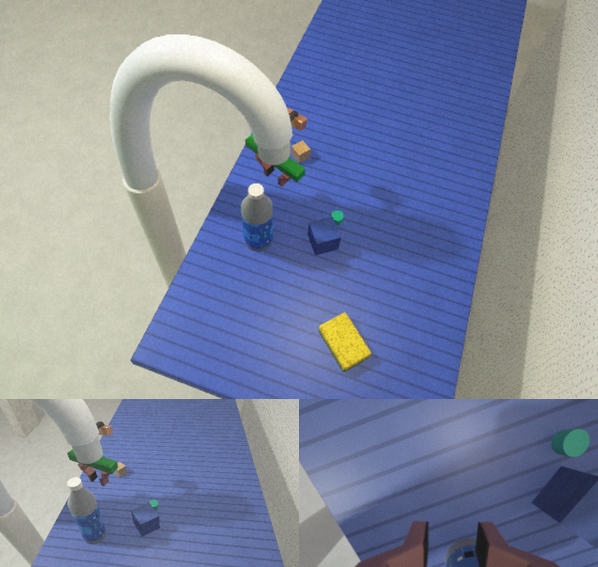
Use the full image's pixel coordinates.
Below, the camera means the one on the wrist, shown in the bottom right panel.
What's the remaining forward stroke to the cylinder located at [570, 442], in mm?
approx. 90 millimeters
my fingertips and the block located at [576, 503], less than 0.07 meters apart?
no
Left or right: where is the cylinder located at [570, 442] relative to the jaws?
right
